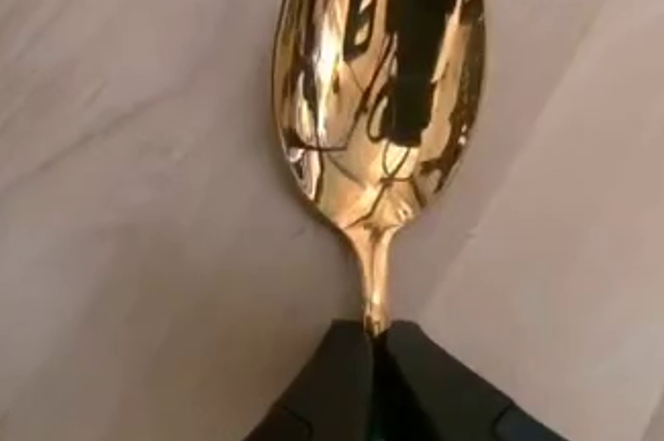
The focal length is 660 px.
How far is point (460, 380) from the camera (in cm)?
8.2
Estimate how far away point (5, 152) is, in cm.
8.6
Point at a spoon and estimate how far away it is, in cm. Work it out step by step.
Pixel: (381, 43)
Endpoints: (272, 85), (474, 110)
Span in the image = √((474 - 272)² + (110 - 85)²) = 204 px
Real span ≈ 2.8 cm
Depth = focal length · real span / span in the image = 660 · 2.8 / 204 = 9.1 cm
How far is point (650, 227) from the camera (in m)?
0.102
